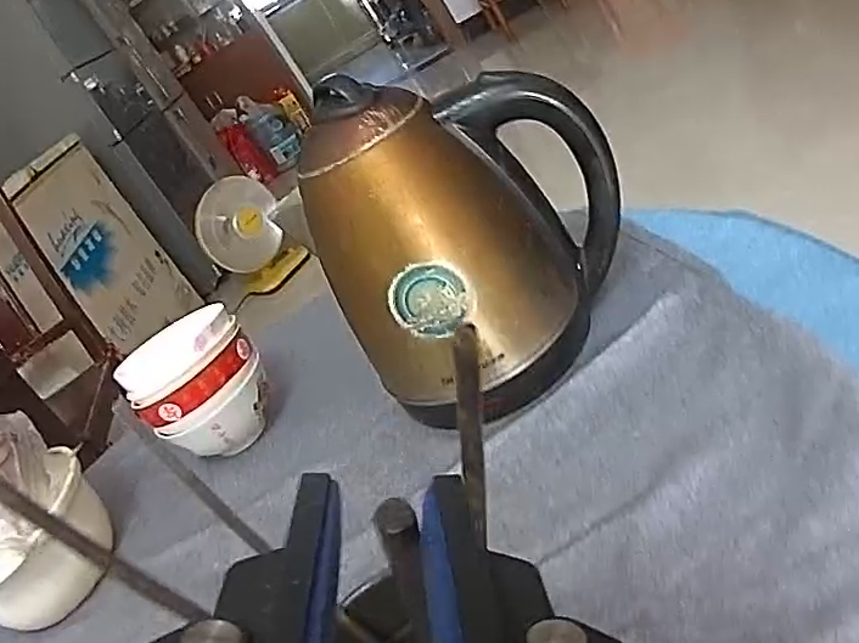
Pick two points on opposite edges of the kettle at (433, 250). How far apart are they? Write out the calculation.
Actual size ≈ 20.2 cm
Endpoints: (317, 253), (614, 246)
Size in pixels = √((614 − 317)² + (253 − 246)²) = 297 px
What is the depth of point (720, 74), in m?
2.188
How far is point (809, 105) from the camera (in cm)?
173.7
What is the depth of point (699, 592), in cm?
30.3
